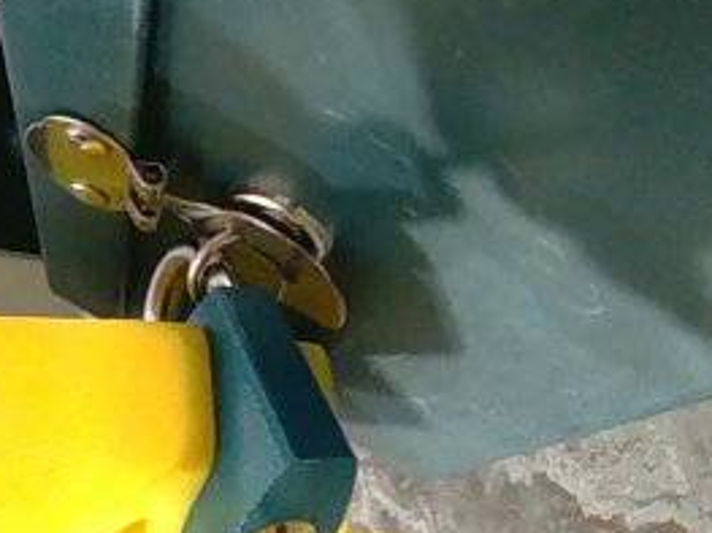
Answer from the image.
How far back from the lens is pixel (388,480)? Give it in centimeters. Its depth is about 37 cm.
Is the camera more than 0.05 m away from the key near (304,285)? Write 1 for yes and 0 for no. 1
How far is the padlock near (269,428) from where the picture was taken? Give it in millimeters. That's 94 mm.
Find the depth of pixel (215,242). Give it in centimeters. It's roughly 11 cm from the lens.
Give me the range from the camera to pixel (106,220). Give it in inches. 5 in or so.
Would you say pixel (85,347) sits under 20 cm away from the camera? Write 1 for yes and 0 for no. 1
